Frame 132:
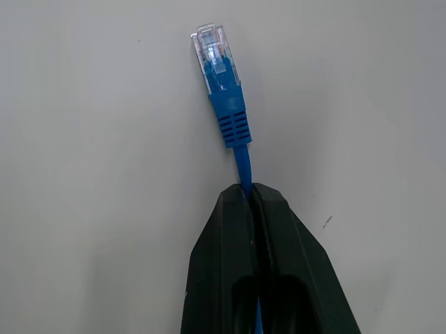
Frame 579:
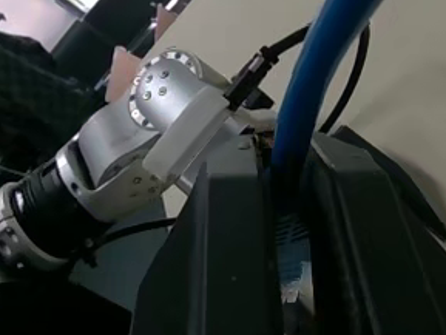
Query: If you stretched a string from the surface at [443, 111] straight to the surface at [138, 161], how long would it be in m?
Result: 0.160 metres
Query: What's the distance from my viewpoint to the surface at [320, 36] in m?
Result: 0.065 metres
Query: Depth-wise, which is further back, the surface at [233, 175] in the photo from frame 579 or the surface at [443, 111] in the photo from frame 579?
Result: The surface at [443, 111] in the photo from frame 579
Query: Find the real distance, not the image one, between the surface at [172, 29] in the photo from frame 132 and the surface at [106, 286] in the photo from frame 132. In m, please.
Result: 0.109 metres
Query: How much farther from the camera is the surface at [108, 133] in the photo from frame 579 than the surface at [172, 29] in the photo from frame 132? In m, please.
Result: 0.227 metres
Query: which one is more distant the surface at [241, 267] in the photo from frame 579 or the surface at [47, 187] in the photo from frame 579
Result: The surface at [47, 187] in the photo from frame 579
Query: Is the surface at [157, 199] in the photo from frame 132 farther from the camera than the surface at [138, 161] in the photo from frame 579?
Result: No
